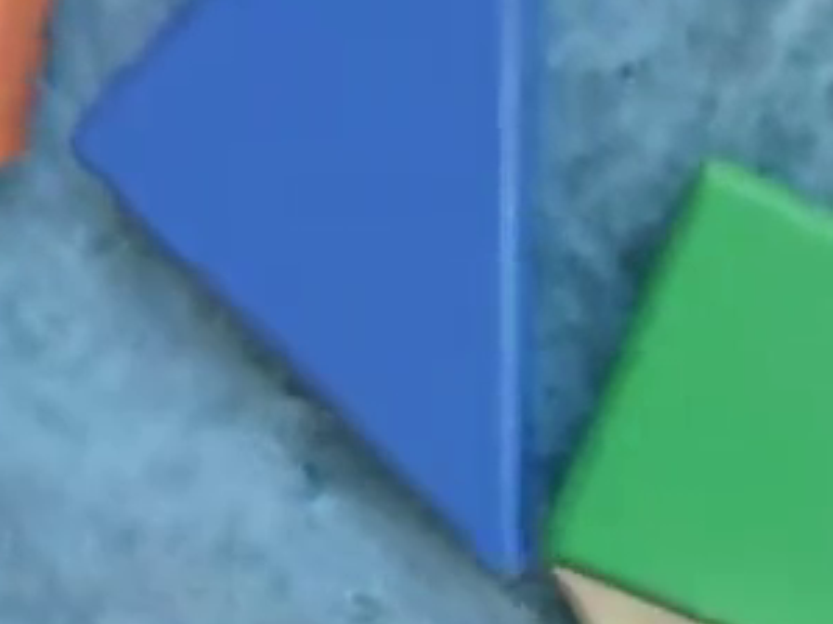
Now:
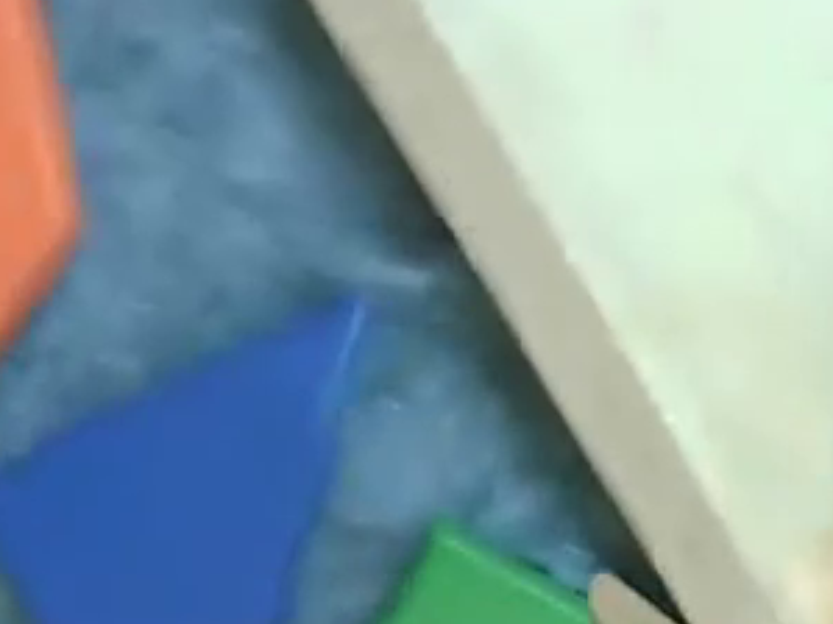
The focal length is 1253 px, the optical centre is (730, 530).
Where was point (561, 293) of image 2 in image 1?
out of view
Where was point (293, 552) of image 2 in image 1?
[515, 121]
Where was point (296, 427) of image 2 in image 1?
out of view
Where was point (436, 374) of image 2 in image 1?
out of view
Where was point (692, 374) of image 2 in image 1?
out of view
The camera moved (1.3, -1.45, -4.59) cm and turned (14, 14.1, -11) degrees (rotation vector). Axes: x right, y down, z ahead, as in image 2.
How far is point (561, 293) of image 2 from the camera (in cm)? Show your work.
Same point in image 1: out of view, so can't triangulate
Estimated depth ≈ 13.6 cm
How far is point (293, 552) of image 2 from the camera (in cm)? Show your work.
Same point in image 1: (515, 121)
Lens distortion: small
With the camera's turn undone = (515, 121) rotated by (-14, -14.1, 11) degrees = (255, 361)
Parallax in y = 361 - 552 = -191 px
Pixels from centre = 361 - 530 = -169 px
Depth = (focal length * move down - pixels from centre * move ahead) / parallax = (1253 * (-1.45) - (-169) * (-4.59)) / (-191) = (-1816.85 - 775.71) / (-191) = -2592.56 / (-191) = 13.6 cm
